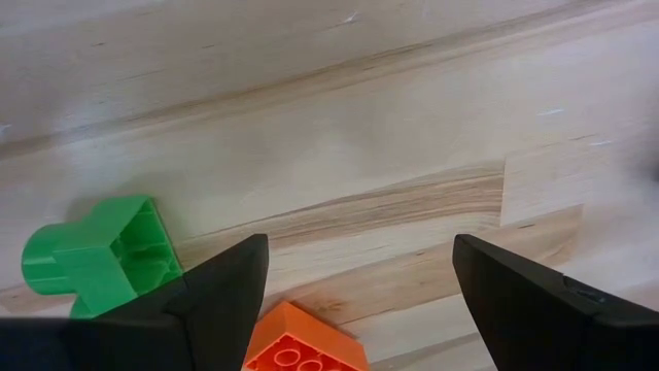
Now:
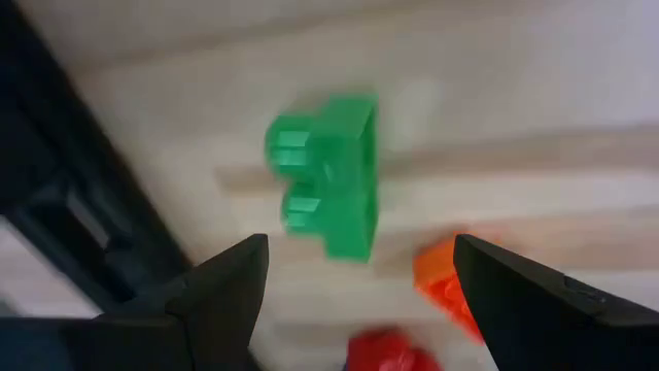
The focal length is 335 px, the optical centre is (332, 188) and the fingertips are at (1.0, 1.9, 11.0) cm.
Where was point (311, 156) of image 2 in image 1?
[65, 271]
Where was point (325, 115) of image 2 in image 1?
[85, 224]
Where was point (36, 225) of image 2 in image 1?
out of view
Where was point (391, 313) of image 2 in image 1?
out of view
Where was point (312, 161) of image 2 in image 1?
[69, 276]
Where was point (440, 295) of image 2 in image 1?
[271, 363]
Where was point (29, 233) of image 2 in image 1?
out of view
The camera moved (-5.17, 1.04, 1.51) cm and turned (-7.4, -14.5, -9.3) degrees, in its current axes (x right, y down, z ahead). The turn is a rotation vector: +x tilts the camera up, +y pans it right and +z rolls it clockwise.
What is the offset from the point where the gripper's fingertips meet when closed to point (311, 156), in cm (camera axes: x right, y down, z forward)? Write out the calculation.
Match in image 1: (65, 271)
Lens distortion: small
With the camera's turn undone = (65, 271) rotated by (7.4, 14.5, 9.3) degrees = (180, 187)
Shift in x = 180 - 311 = -131 px
Pixels from centre = 180 - 332 = -152 px
Depth = (focal length * move right - pixels from centre * move ahead) / shift = (335 * (-5.17) - (-152) * 1.51) / (-131) = (-1731.95 - (-229.52)) / (-131) = -1502.43 / (-131) = 11.5 cm
Right of the camera = (x - centre x) * depth / focal length = (311 - 332) * 11.5 / 335 = -0.7 cm
Down from the camera = (y - centre y) * depth / focal length = (156 - 188) * 11.5 / 335 = -1.1 cm
Offset = (right, down, depth) - fingertips = (-0.7, -1.1, 11.5) - (1.0, 1.9, 11.0) = (-1.7, -3.0, 0.5) cm
Between the fingers? no
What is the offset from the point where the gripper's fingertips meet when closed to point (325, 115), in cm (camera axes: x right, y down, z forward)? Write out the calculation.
Match in image 1: (85, 224)
Lens distortion: small
With the camera's turn undone = (85, 224) rotated by (7.4, 14.5, 9.3) degrees = (198, 150)
Shift in x = 198 - 325 = -127 px
Pixels from centre = 198 - 332 = -134 px
Depth = (focal length * move right - pixels from centre * move ahead) / shift = (335 * (-5.17) - (-134) * 1.51) / (-127) = (-1731.95 - (-202.34)) / (-127) = -1529.61 / (-127) = 12.0 cm
Right of the camera = (x - centre x) * depth / focal length = (325 - 332) * 12.0 / 335 = -0.3 cm
Down from the camera = (y - centre y) * depth / focal length = (115 - 188) * 12.0 / 335 = -2.6 cm
Offset = (right, down, depth) - fingertips = (-0.3, -2.6, 12.0) - (1.0, 1.9, 11.0) = (-1.3, -4.5, 1.0) cm
Between the fingers? no
